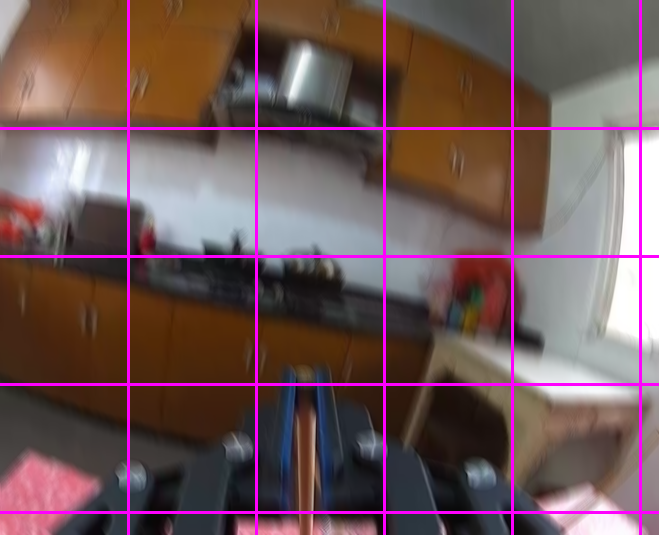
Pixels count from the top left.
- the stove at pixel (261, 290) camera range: 156 centimeters
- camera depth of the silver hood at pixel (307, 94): 157 centimeters
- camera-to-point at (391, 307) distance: 206 centimeters
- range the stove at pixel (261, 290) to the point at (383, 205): 91 centimeters
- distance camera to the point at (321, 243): 196 centimeters
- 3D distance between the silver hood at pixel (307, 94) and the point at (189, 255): 105 centimeters
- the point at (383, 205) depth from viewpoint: 203 centimeters
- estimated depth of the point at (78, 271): 118 centimeters
